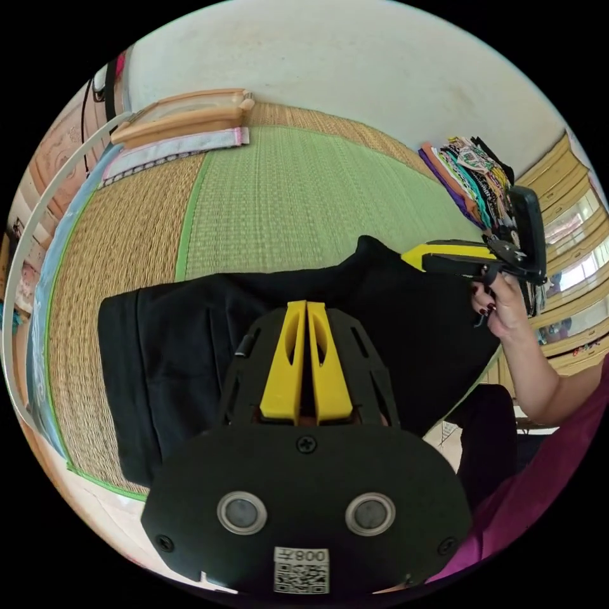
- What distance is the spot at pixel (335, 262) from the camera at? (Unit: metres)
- 0.282 metres
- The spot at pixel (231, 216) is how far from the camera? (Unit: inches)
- 9.7 inches
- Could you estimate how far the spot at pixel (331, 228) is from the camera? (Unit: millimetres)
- 301 millimetres
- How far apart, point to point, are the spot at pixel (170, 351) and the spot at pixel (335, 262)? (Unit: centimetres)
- 26.0 centimetres
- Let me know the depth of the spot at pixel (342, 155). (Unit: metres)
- 0.404 metres
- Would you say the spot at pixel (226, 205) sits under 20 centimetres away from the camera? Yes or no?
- no
